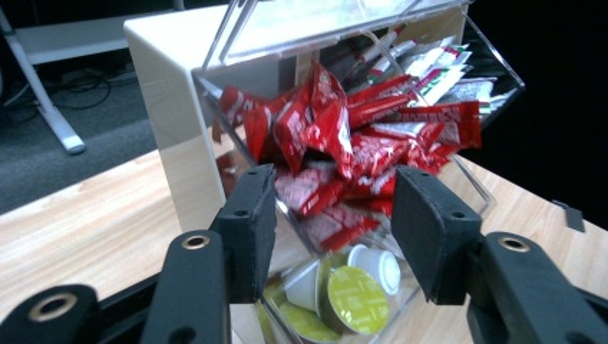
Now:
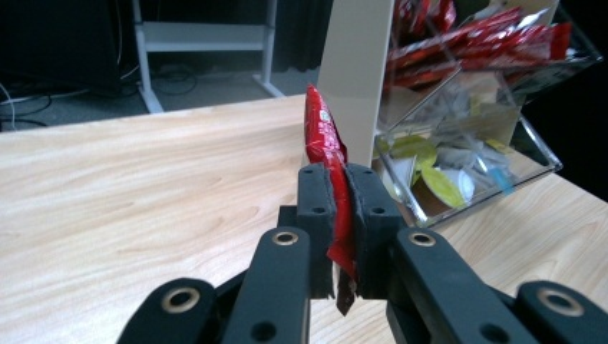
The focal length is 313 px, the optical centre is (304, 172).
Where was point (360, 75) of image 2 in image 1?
[207, 206]
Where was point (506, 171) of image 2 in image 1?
hidden
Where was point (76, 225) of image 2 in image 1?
out of view
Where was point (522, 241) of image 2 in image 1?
hidden
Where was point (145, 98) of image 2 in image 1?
[49, 120]
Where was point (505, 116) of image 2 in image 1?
hidden
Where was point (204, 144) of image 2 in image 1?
[67, 253]
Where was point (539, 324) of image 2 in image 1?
on the gripper
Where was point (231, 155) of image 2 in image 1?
[105, 263]
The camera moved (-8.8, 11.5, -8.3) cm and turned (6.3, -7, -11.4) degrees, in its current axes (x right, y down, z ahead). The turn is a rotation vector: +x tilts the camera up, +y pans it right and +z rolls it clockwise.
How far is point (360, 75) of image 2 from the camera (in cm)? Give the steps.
In image 1: (207, 206)
Lens distortion: small
Without the rotation = (207, 206) rotated by (-6.3, 7, 11.4) degrees = (238, 224)
Shift in y = 224 - 75 = 149 px
Pixels from centre = 224 - 172 = 52 px
Depth = (focal length * move down - pixels from centre * move ahead) / shift = (313 * 11.5 - 52 * (-8.3)) / 149 = (3599.5 - (-431.6)) / 149 = 4031.1 / 149 = 27.1 cm
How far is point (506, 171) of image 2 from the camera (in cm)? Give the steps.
In image 1: hidden, so can't triangulate
Estimated depth ≈ 38.3 cm
